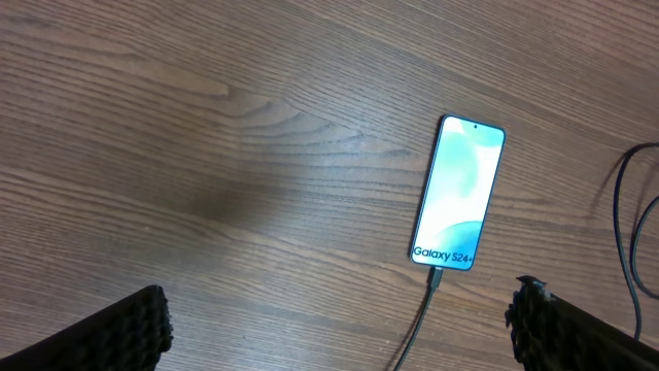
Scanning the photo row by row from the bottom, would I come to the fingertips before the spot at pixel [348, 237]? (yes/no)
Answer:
Yes
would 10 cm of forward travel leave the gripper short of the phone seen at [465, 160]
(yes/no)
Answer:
Yes
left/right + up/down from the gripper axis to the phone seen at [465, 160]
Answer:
Right 13.9 cm, down 5.5 cm
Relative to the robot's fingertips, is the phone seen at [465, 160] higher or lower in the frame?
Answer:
Higher
